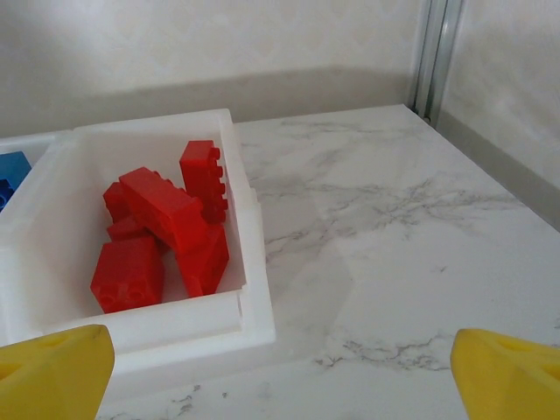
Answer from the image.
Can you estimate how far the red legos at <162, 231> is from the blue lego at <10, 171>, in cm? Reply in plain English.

The segment joining the blue lego at <10, 171> and the red legos at <162, 231> has a length of 11.1 centimetres.

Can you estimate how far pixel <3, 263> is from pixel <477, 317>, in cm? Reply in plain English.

The segment joining pixel <477, 317> and pixel <3, 263> has a length of 25.0 centimetres.

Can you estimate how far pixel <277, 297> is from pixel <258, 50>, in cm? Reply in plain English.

The segment joining pixel <258, 50> and pixel <277, 297> has a length of 32.8 centimetres.

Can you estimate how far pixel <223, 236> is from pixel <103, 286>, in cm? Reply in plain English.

The segment joining pixel <103, 286> and pixel <223, 236> has a length of 7.8 centimetres.

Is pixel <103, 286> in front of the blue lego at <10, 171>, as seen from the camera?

Yes.

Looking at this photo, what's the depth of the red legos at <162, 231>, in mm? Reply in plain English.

In this image, the depth of the red legos at <162, 231> is roughly 208 millimetres.

